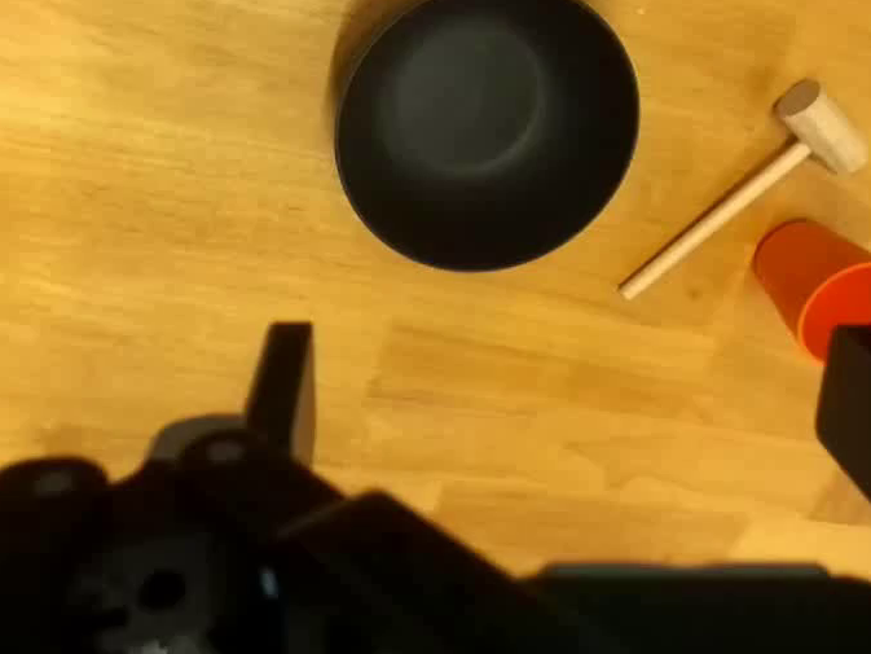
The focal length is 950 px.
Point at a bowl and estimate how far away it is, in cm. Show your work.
Location: (484, 220)
Opposite edges: (335, 124), (638, 124)
Apparent size = 638 - 335 = 303 px
True size ≈ 17.3 cm
Distance = focal length * true size / apparent size = 950 * 17.3 / 303 = 54.2 cm
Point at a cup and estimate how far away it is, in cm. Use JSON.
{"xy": [810, 268], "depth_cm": 61.8}
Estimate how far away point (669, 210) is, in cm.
63.6
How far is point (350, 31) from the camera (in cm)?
55.6
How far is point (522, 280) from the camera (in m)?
0.646
